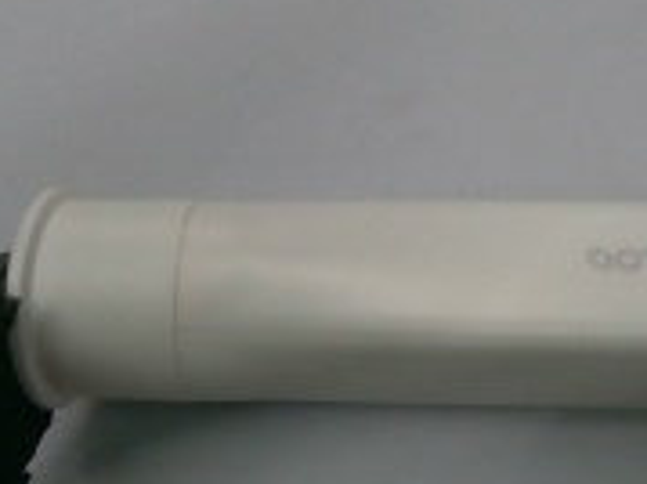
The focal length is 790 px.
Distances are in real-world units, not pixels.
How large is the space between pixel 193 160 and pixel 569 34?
0.06 m

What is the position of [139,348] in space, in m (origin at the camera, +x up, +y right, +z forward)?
(-0.011, -0.018, 0.078)

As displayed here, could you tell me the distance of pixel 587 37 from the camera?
12.4 centimetres

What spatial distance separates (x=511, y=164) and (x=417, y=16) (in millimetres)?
32

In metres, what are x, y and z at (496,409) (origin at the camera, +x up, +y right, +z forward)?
(-0.021, 0.022, 0.100)

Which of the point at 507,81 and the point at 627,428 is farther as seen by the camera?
the point at 507,81

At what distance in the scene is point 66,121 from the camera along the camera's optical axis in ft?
0.41

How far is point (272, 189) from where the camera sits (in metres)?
0.12

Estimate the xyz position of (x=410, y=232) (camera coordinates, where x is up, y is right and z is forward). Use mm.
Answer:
(1, 9, 79)

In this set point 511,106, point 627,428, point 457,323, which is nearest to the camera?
point 457,323

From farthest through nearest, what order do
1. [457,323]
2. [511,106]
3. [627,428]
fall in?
[511,106] → [627,428] → [457,323]

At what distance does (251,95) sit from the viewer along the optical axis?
0.12 meters

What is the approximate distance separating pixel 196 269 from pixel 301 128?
1.93 inches

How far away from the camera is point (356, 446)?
0.327ft

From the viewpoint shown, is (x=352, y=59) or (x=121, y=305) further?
(x=352, y=59)

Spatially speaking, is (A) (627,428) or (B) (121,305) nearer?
(B) (121,305)

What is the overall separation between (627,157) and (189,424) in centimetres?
7.3

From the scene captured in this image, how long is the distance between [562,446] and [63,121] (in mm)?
89

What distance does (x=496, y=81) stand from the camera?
0.12 meters

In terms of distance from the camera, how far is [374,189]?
0.379 ft

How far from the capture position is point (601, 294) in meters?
0.07

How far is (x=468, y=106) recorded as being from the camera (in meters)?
0.12

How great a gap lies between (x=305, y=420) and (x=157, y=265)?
0.04 m
